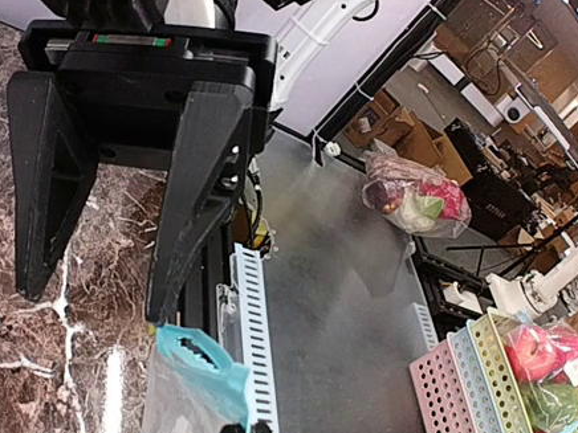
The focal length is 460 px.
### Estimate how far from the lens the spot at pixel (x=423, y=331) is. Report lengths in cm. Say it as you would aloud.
seventy-four centimetres

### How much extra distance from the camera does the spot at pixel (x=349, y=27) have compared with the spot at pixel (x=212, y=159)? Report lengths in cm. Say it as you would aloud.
fifty-nine centimetres

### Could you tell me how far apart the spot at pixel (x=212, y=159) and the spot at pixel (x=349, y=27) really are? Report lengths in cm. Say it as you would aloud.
sixty-eight centimetres

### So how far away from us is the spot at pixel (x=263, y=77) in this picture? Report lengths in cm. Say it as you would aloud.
sixteen centimetres

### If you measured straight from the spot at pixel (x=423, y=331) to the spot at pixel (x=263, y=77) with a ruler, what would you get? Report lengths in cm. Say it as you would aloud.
sixty-seven centimetres

